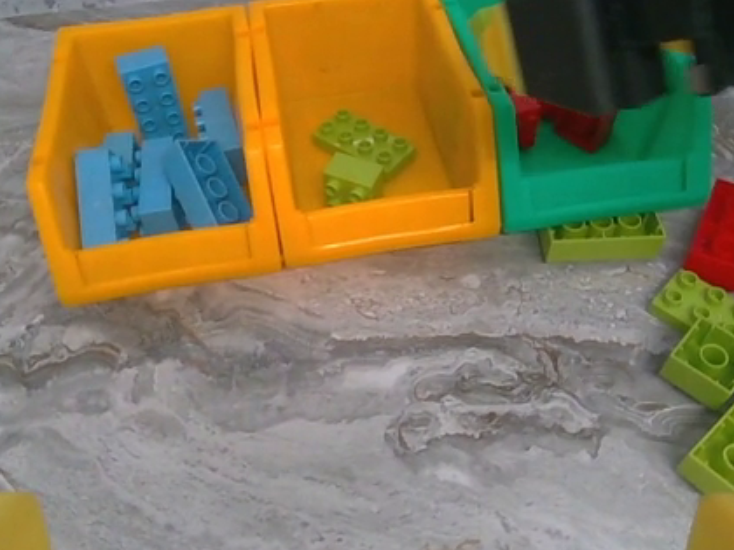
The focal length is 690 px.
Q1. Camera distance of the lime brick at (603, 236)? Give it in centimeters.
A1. 38.7cm from the camera.

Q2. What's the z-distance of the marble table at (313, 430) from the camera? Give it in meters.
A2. 0.341m, roughly.

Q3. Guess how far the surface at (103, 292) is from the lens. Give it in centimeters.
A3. Roughly 36.2cm.

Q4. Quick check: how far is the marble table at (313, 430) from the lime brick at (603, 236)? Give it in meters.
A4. My estimate is 0.193m.

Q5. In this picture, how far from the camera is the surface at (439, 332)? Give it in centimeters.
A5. Maybe 37.4cm.

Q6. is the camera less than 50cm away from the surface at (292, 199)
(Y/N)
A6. Y

